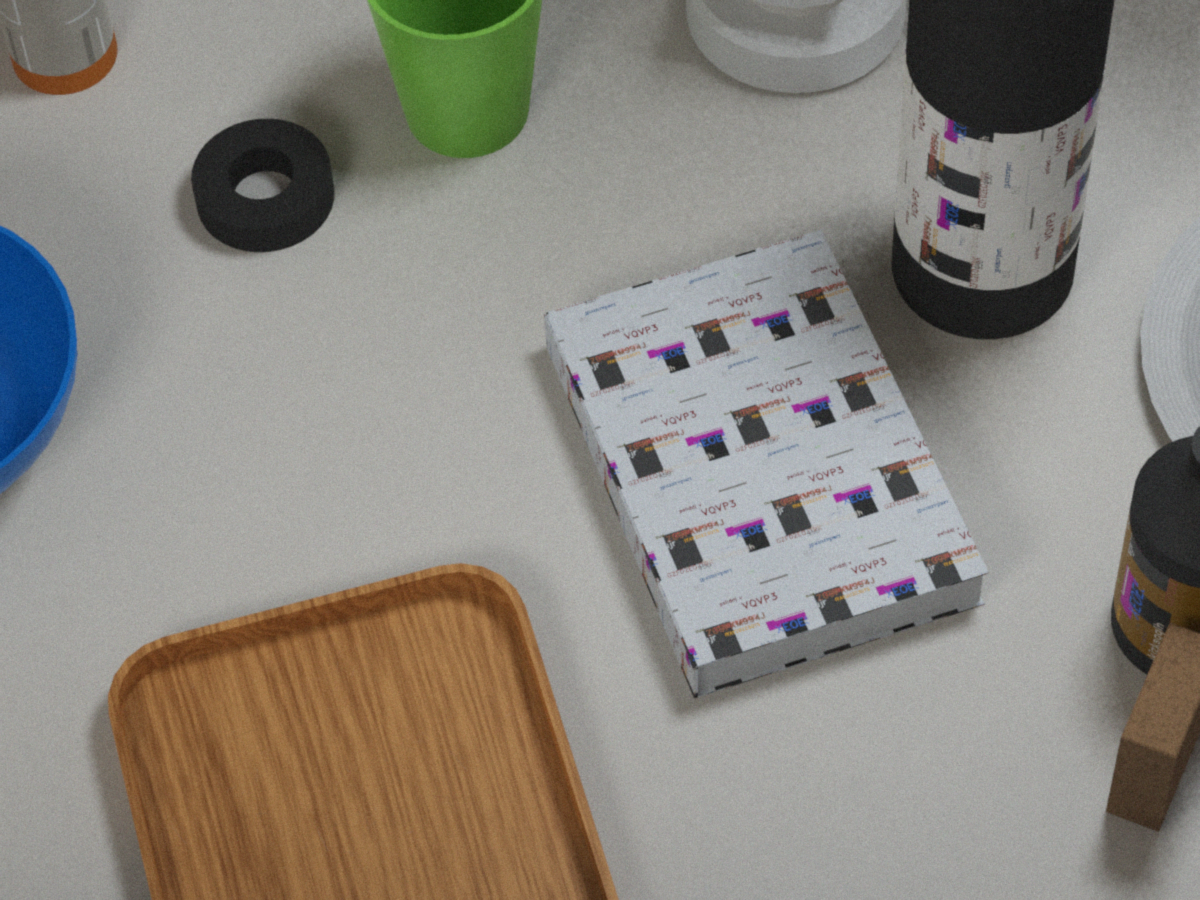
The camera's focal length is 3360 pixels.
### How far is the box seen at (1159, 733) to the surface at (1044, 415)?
The 3D distance between the box seen at (1159, 733) and the surface at (1044, 415) comes to 0.22 meters.

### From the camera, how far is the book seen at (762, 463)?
Seen from the camera, the book seen at (762, 463) lies at a depth of 1.52 meters.

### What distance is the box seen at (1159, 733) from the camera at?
The camera is separated from the box seen at (1159, 733) by 1.40 meters.

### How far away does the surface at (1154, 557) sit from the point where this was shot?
Measured from the camera, the surface at (1154, 557) is 1.42 meters away.

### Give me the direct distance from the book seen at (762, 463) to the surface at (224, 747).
A string stretched from the book seen at (762, 463) to the surface at (224, 747) would measure 0.27 meters.

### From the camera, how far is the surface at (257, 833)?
Seen from the camera, the surface at (257, 833) lies at a depth of 1.46 meters.

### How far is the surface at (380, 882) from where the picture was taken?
From the lens, the surface at (380, 882) is about 1.44 meters away.

